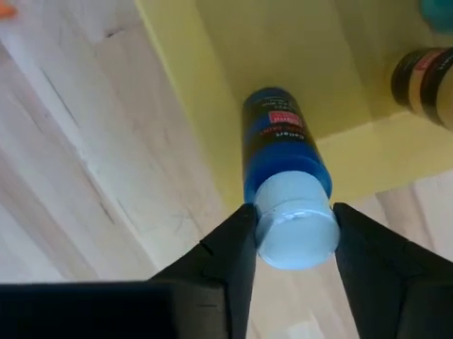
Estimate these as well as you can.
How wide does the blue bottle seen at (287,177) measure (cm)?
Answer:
3.2 centimetres.
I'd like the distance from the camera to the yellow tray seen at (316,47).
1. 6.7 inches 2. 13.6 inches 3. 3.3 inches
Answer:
1. 6.7 inches
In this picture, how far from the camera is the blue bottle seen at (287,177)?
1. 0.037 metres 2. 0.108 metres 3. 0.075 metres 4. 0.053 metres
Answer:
2. 0.108 metres
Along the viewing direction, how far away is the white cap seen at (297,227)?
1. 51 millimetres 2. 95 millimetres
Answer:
2. 95 millimetres
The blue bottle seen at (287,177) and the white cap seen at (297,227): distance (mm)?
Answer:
20 millimetres.
